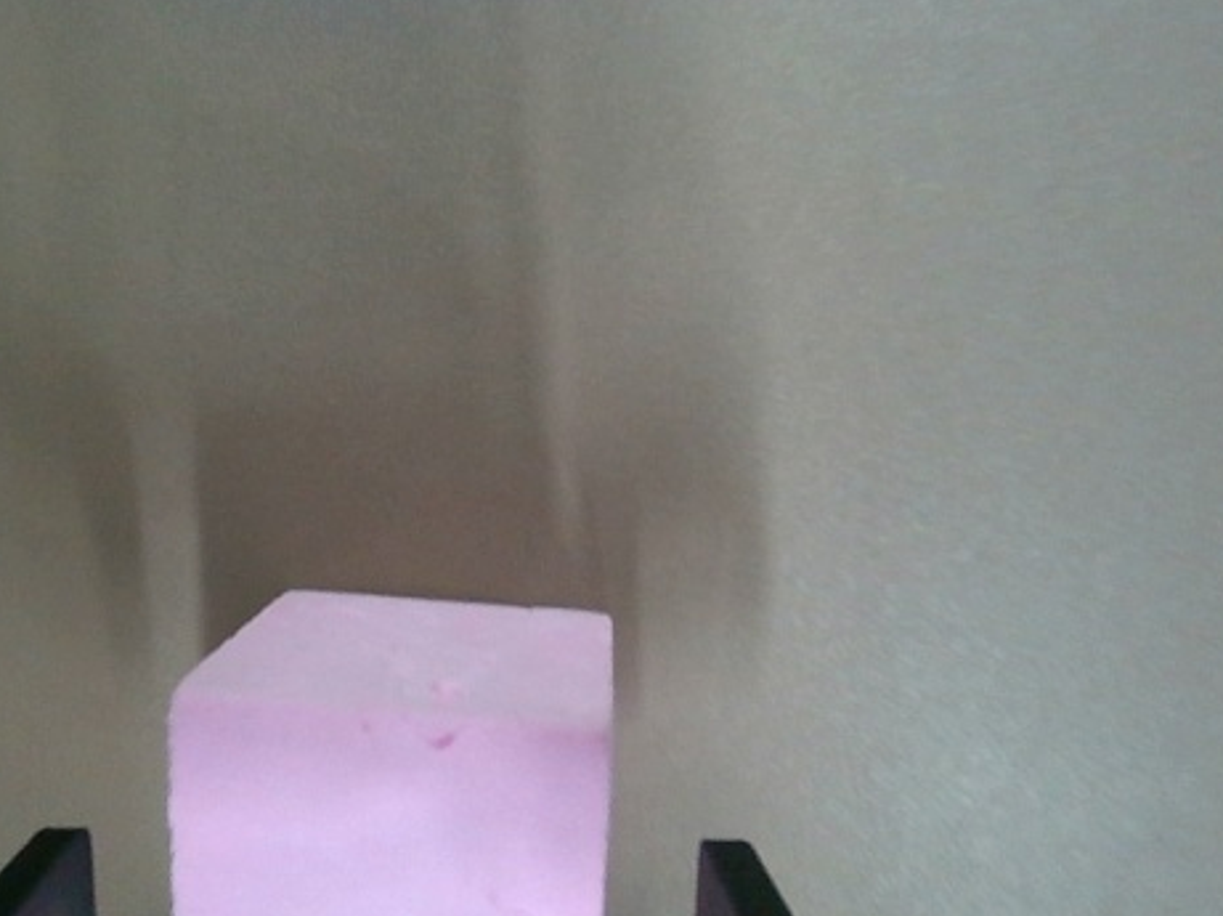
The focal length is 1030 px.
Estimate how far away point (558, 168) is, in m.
0.18
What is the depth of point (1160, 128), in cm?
16.3
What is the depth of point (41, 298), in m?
0.20
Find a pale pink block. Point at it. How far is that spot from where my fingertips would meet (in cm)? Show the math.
Where the fingertips would meet: at (397, 891), depth ≈ 16.4 cm
Pale pink block: at (391, 763), depth ≈ 14.2 cm
Forward = object depth - fingertip depth = 14.2 - 16.4 = -2.2 cm
Right of the fingertips ≈ 0.1 cm
Down from the fingertips ≈ -2.6 cm
Total distance = √(forward² + right² + down²) = √((-2.2)² + 0.1² + (-2.6)²) = 3.4 cm
